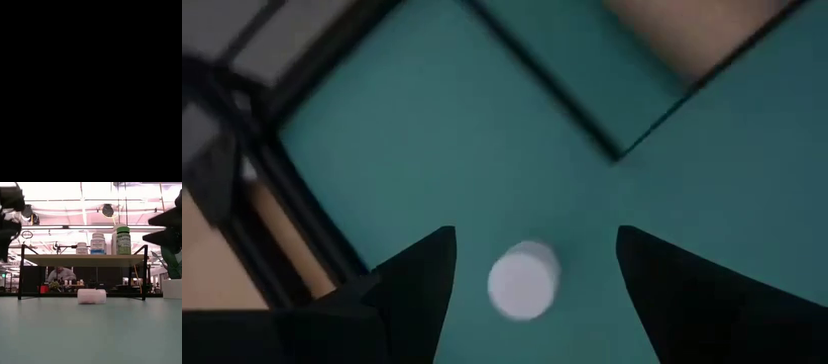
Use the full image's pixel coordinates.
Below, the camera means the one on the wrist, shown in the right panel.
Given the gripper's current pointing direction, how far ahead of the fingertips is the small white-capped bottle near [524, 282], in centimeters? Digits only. 2.5
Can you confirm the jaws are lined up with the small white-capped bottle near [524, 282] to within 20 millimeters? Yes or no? no
